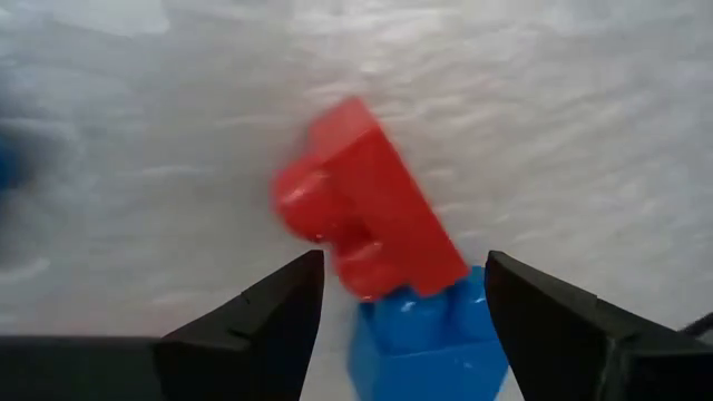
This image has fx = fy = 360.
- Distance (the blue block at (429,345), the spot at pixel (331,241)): 5.7 centimetres
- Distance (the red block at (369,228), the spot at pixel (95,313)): 9.7 centimetres
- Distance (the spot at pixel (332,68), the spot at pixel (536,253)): 13.5 centimetres
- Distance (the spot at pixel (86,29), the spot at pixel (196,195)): 5.0 centimetres
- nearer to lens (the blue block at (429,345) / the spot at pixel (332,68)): The spot at pixel (332,68)
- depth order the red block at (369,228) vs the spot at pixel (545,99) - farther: The spot at pixel (545,99)
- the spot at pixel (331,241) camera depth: 11.2 centimetres
